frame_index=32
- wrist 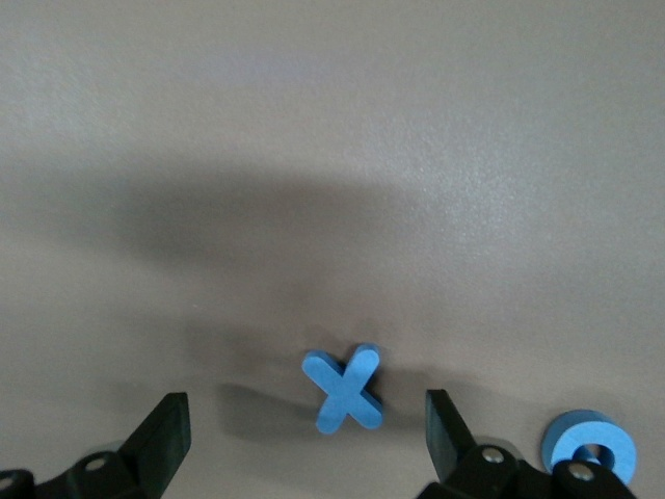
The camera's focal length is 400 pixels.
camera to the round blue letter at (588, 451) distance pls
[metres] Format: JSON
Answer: {"answer_m": 0.16}
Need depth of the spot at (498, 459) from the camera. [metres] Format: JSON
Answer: {"answer_m": 0.10}
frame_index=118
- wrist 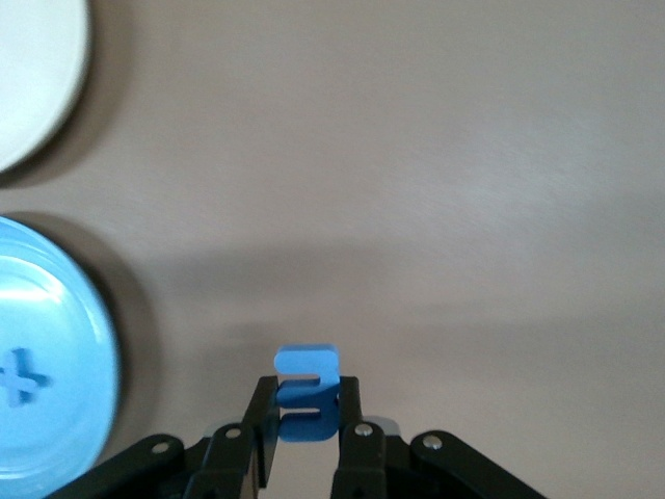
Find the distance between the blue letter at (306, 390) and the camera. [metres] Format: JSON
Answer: {"answer_m": 0.14}
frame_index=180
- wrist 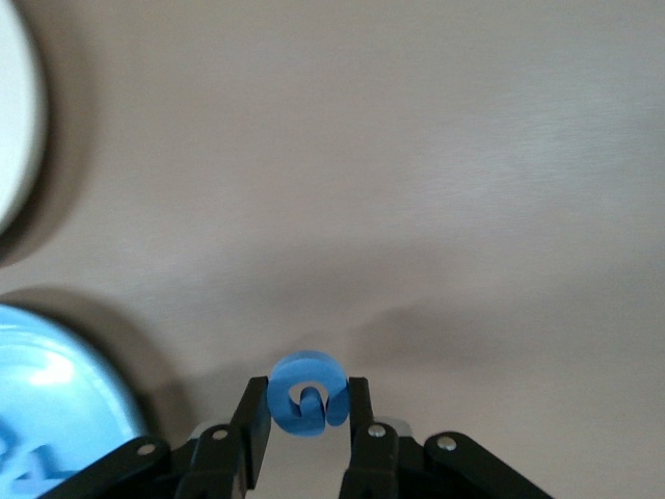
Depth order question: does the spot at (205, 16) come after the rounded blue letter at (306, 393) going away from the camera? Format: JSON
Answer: {"answer": true}
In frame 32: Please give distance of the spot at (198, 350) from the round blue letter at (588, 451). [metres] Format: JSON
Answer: {"answer_m": 0.16}
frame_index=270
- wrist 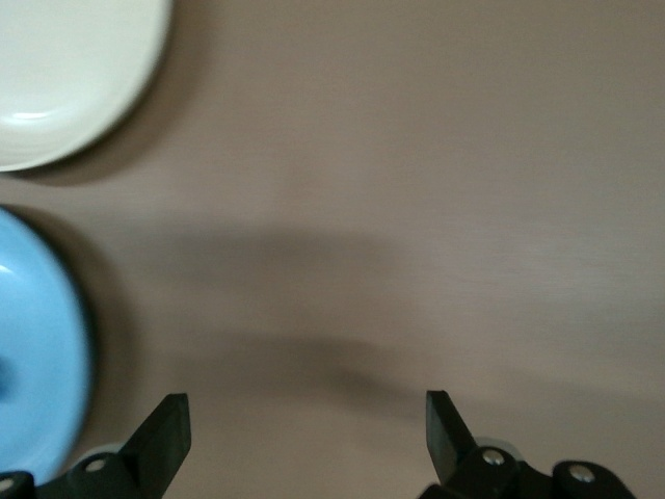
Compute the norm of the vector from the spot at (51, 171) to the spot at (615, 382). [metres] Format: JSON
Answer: {"answer_m": 0.34}
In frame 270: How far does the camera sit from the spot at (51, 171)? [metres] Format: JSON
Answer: {"answer_m": 0.25}
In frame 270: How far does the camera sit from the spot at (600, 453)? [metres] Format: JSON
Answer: {"answer_m": 0.20}
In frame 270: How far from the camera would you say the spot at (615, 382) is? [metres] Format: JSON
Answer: {"answer_m": 0.20}
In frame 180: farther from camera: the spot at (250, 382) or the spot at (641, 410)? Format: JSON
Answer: {"answer": "spot at (641, 410)"}
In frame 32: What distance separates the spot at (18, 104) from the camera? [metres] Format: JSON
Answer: {"answer_m": 0.15}
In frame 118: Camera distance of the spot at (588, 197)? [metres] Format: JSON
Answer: {"answer_m": 0.25}
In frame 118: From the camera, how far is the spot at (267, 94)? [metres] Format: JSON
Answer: {"answer_m": 0.26}
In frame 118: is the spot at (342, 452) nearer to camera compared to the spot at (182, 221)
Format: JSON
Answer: {"answer": true}
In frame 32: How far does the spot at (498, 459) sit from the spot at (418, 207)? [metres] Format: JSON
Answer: {"answer_m": 0.09}
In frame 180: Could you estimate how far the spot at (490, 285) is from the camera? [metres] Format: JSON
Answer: {"answer_m": 0.20}
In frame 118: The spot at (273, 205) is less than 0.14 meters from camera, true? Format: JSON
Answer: {"answer": false}
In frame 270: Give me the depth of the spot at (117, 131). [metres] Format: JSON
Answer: {"answer_m": 0.24}
